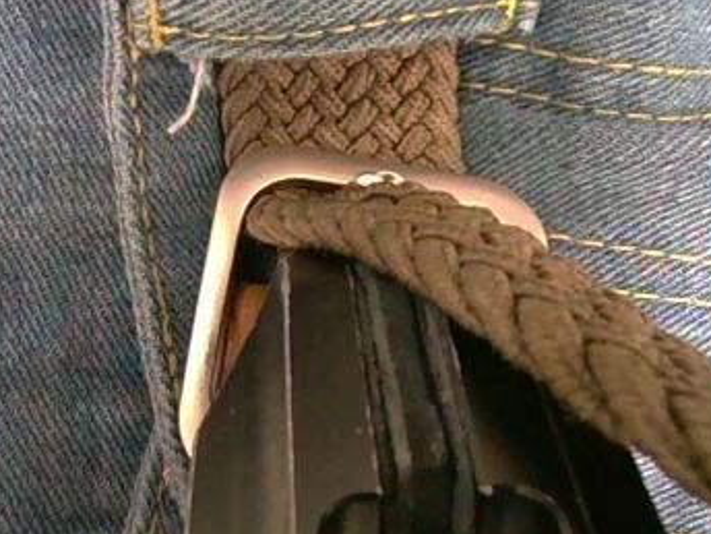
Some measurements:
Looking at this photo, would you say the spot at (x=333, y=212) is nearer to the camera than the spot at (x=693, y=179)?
yes
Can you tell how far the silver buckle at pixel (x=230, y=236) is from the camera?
88 mm
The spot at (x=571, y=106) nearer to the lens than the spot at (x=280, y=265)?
no
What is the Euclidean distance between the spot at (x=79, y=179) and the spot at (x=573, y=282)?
61 mm
